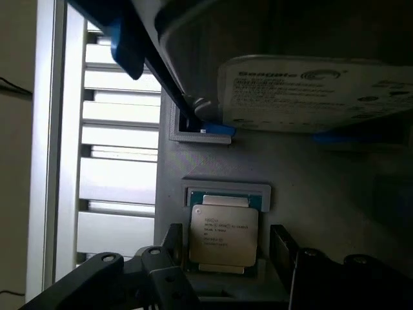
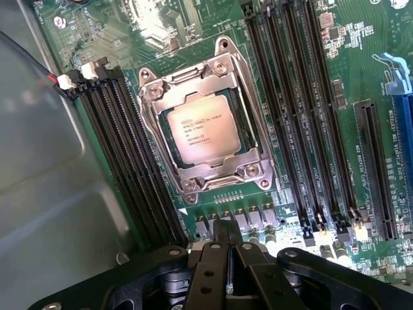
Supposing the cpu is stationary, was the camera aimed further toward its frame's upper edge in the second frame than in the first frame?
no
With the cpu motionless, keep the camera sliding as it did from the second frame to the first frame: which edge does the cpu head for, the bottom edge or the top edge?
the bottom edge
